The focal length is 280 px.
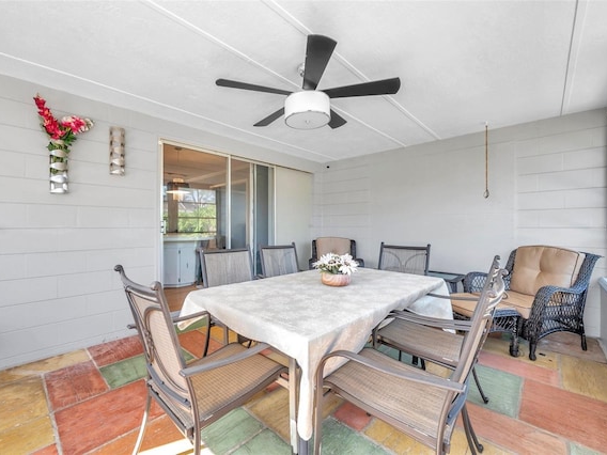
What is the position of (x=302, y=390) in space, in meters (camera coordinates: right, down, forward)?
(0.00, 0.70, 1.19)

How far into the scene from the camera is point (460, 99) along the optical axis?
2810 millimetres

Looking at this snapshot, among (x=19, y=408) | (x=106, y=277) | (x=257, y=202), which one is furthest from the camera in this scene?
(x=257, y=202)

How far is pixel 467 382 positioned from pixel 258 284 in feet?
4.76

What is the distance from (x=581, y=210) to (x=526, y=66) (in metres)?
1.96

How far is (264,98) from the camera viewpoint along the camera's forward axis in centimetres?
272

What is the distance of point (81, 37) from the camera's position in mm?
1834

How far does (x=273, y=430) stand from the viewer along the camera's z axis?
1.65m

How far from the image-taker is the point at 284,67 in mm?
2166

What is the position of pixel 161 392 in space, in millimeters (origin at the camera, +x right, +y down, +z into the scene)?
(-678, 788, 1300)

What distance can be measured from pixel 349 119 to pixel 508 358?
2909 mm

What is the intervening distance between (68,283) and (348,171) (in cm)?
431

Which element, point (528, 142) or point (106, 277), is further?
point (528, 142)

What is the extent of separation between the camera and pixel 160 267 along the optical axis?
10.7 feet

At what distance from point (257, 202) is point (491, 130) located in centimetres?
345

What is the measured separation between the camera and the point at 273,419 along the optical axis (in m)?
1.75

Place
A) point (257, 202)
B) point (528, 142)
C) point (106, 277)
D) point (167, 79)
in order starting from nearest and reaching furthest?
1. point (167, 79)
2. point (106, 277)
3. point (528, 142)
4. point (257, 202)

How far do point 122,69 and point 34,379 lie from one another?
258 cm

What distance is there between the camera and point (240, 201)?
4.38 meters

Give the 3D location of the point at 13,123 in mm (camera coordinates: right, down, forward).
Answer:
(-2511, -900, 2317)

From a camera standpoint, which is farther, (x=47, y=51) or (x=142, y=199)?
(x=142, y=199)

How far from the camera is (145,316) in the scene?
120 centimetres

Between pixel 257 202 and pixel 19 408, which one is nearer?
pixel 19 408
